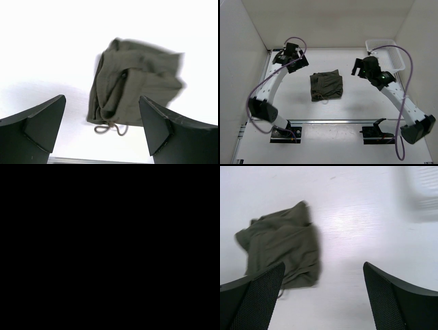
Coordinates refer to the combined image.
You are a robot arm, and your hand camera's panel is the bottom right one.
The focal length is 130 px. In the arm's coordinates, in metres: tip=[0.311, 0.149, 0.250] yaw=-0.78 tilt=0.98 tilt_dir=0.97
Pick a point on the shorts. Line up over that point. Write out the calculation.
Shorts: at (281, 253)
Spot straight below the gripper: (348, 261)
Error right in the image ~ -0.179 m
Error up in the image ~ 0.023 m
Image right, in the arm's axes = (cos(yaw), sin(yaw)) = (cos(-0.78), sin(-0.78)) = (0.711, -0.703)
Image up, in the arm's axes = (-sin(yaw), cos(yaw)) = (0.703, 0.711)
Move = error right * image right + error up * image up = -0.179 * (0.711, -0.703) + 0.023 * (0.703, 0.711) = (-0.111, 0.142) m
Goal = tip + move = (0.311, 0.149) + (-0.111, 0.142) = (0.200, 0.291) m
Length of the move = sqrt((-0.111)**2 + 0.142**2) = 0.180 m
Lined up to begin with (within 0.02 m)? 0.180 >= 0.02, so no
